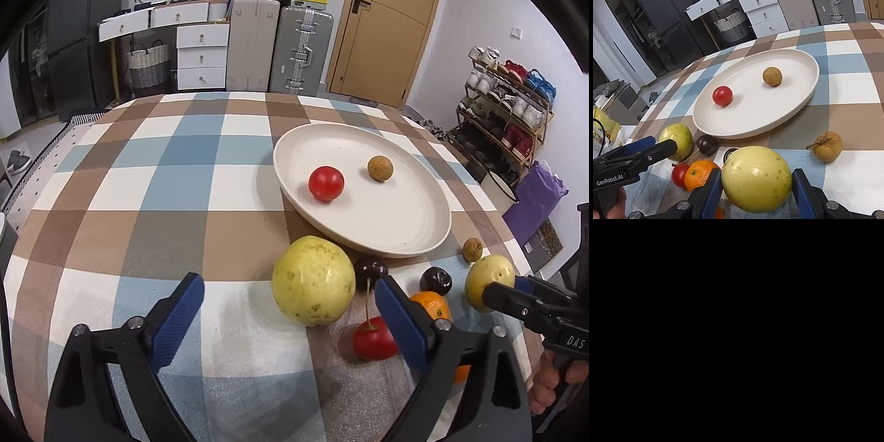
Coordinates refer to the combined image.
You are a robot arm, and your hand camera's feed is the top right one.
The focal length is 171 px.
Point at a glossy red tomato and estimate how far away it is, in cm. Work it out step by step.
Location: (722, 95)
Edges: (713, 92), (732, 100)
Span in pixels = sqrt((732 - 713)^2 + (100 - 92)^2) = 21 px
True span: about 3.3 cm
Distance from the camera = focal length * true span / span in pixels = 171 * 3.3 / 21 = 26.9 cm
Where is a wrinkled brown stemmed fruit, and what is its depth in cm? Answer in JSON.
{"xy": [828, 146], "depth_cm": 13.3}
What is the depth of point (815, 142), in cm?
14.1
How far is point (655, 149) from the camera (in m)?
0.164
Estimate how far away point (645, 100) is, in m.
2.356
